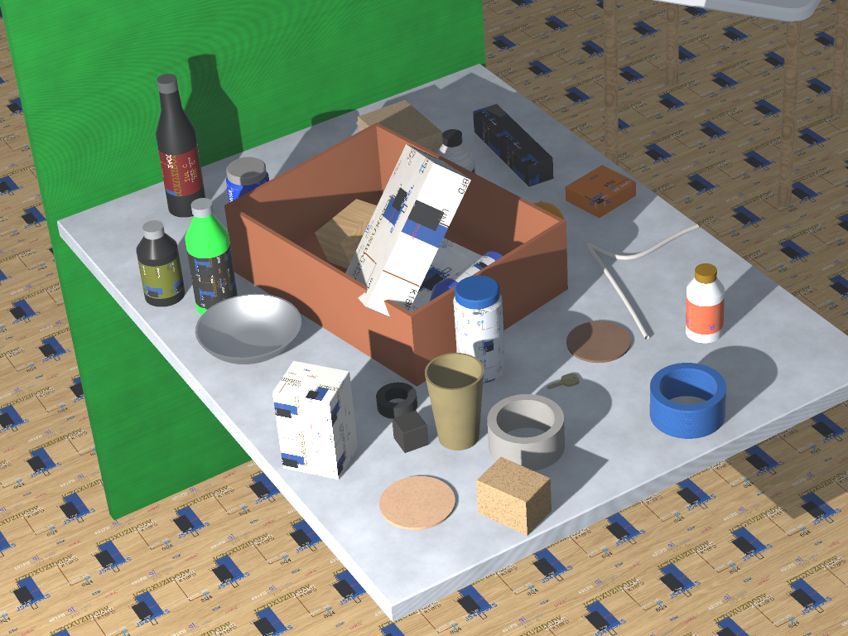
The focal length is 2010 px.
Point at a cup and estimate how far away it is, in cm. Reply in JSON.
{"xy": [455, 398], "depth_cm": 258.3}
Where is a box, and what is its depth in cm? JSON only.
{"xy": [513, 145], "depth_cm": 315.6}
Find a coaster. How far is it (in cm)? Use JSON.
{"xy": [416, 503], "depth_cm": 256.7}
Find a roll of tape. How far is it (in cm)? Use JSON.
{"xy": [522, 417], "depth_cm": 266.6}
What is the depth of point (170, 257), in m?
2.900
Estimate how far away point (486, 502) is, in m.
2.526
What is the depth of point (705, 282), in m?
2.747
